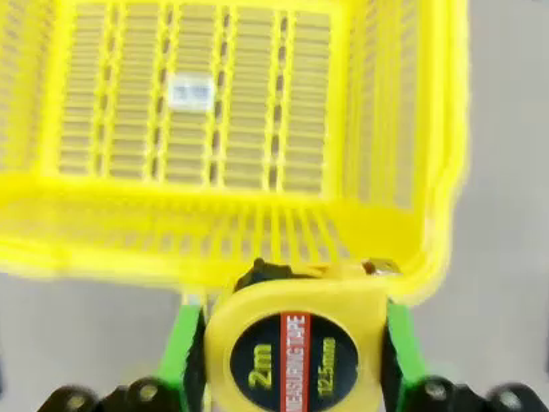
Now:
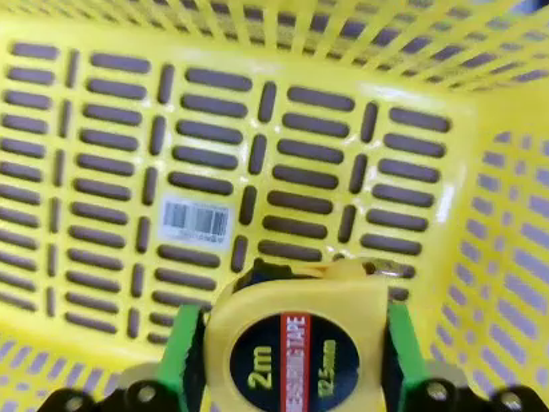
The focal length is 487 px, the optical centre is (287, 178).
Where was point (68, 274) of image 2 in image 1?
[112, 142]
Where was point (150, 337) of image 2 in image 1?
[167, 176]
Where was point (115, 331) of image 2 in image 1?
[143, 176]
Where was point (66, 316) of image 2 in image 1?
[110, 172]
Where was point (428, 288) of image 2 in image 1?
[337, 120]
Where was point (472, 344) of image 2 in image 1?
[361, 126]
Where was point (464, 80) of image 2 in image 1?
out of view
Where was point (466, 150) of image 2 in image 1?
[344, 36]
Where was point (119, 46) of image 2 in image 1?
out of view
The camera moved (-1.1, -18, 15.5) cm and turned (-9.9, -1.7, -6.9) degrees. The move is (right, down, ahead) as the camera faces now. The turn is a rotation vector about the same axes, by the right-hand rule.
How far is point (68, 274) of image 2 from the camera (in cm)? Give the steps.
Match in image 1: (112, 142)
Lens distortion: too large to triangulate
Estimated depth ≈ 26.1 cm
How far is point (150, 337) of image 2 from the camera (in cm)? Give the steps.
Match in image 1: (167, 176)
Lens distortion: too large to triangulate
Estimated depth ≈ 26.8 cm
